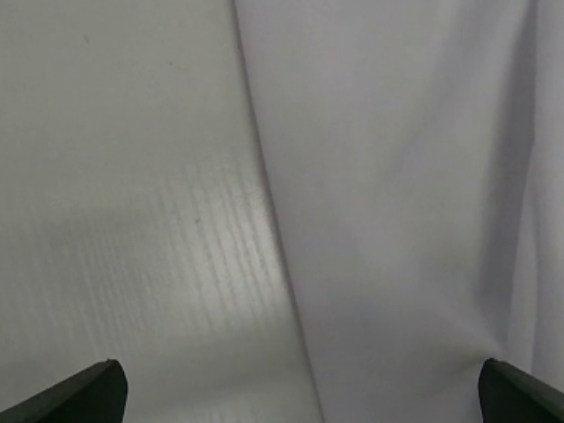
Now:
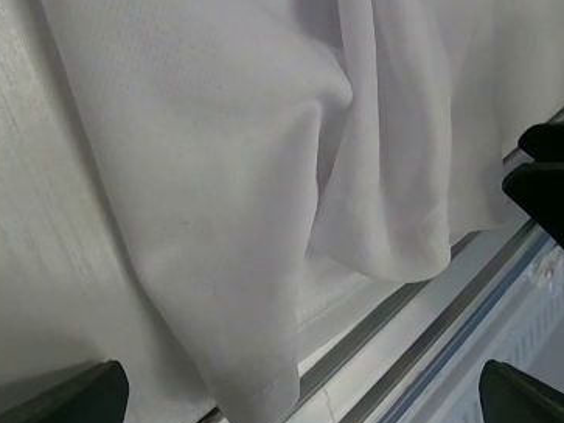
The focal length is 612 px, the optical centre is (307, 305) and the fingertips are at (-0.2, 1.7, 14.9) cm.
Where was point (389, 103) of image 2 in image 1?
[544, 355]
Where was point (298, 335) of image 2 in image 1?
out of view
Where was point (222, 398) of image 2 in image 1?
out of view
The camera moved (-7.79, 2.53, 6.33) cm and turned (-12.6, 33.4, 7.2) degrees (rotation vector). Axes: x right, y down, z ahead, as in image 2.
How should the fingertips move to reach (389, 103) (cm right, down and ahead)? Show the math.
Match in image 1: (544, 355)
Lens distortion: small
Corrected for the turn = (544, 355) rotated by (12.6, -33.4, -7.2) degrees = (170, 210)
Shift in x = 170 - 389 = -219 px
Pixels from centre = 170 - 307 = -137 px
Depth = (focal length * move right - pixels from centre * move ahead) / shift = (612 * (-7.79) - (-137) * 6.33) / (-219) = (-4767.48 - (-867.21)) / (-219) = -3900.27 / (-219) = 17.8 cm
Right of the camera = (x - centre x) * depth / focal length = (389 - 307) * 17.8 / 612 = 2.4 cm
Down from the camera = (y - centre y) * depth / focal length = (103 - 305) * 17.8 / 612 = -5.9 cm
Offset = (right, down, depth) - fingertips = (2.4, -5.9, 17.8) - (-0.2, 1.7, 14.9) = (2.6, -7.6, 2.9) cm
Between the fingers? no
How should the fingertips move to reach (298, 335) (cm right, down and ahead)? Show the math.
Match in image 1: out of view, so can't triangulate
Estimated depth ~ 20.1 cm
Right of the camera = (x - centre x) * depth / focal length = (298 - 307) * 20.1 / 612 = -0.3 cm
Down from the camera = (y - centre y) * depth / focal length = (335 - 305) * 20.1 / 612 = 1.0 cm
Offset = (right, down, depth) - fingertips = (-0.3, 1.0, 20.1) - (-0.2, 1.7, 14.9) = (-0.1, -0.7, 5.2) cm
Between the fingers? no
